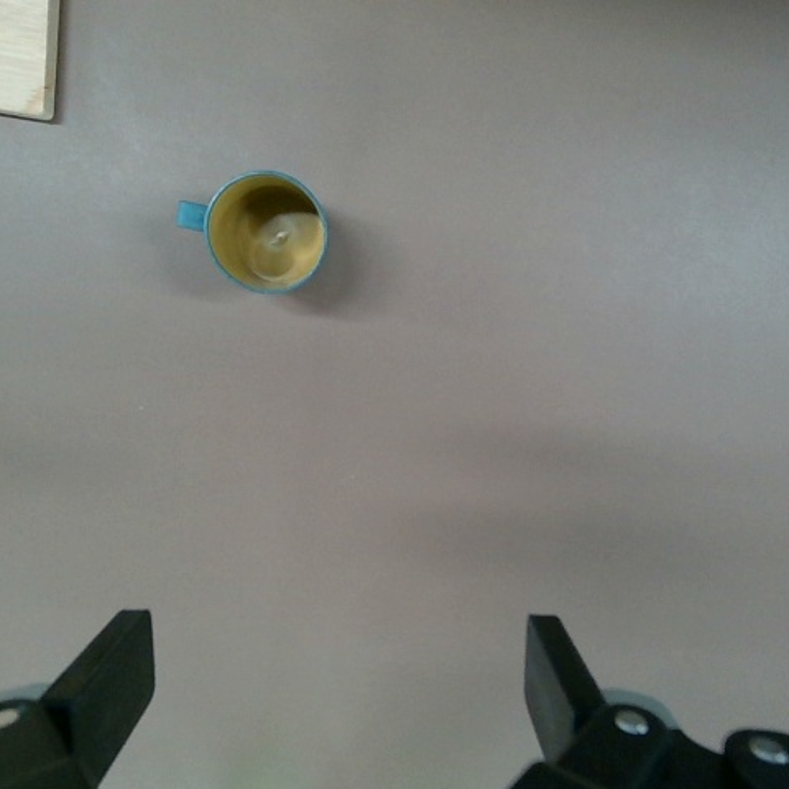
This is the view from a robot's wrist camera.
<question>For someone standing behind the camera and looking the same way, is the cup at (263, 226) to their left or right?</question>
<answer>left</answer>
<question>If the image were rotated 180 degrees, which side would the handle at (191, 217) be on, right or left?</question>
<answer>right</answer>
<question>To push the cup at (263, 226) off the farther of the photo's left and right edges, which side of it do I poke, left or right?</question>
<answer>left</answer>
